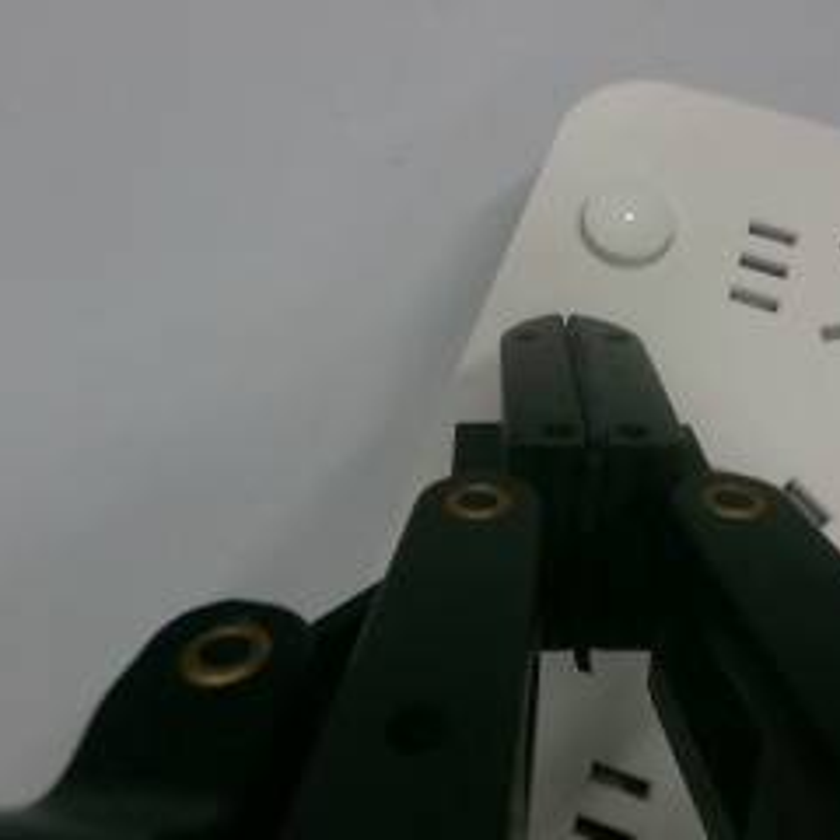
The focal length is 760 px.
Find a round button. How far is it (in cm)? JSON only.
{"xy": [628, 211], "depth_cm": 12.2}
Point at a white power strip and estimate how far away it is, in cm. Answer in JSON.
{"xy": [754, 246], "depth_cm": 12.2}
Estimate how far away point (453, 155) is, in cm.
16.6
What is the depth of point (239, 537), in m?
0.135
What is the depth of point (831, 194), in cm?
12.5
